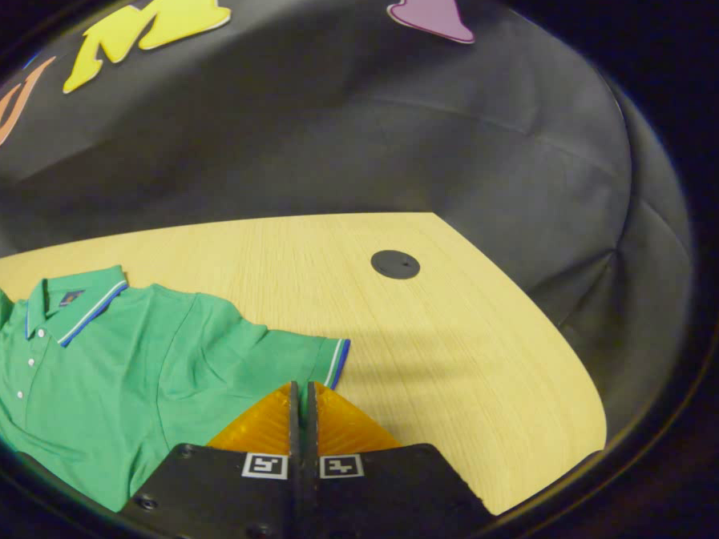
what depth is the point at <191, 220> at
34.8 centimeters
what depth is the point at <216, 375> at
14.1 centimeters
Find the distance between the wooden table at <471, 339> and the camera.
19.8 centimeters
